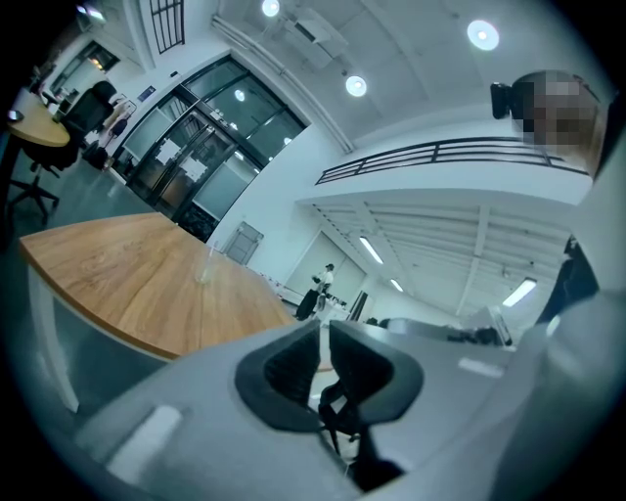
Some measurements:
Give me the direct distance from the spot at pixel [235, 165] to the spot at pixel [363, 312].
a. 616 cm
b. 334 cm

a.

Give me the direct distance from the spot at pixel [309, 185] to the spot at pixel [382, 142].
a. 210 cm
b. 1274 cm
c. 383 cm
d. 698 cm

a.

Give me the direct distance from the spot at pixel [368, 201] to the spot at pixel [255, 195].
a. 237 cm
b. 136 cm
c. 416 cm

a.

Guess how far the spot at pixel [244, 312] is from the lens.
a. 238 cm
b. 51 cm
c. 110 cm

b.

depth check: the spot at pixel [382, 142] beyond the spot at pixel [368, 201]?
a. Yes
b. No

a.

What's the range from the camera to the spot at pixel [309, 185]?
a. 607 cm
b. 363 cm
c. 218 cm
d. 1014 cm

b.

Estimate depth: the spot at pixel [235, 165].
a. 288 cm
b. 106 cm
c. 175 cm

a.

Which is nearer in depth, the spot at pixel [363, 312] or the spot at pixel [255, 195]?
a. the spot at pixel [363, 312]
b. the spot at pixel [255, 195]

b.

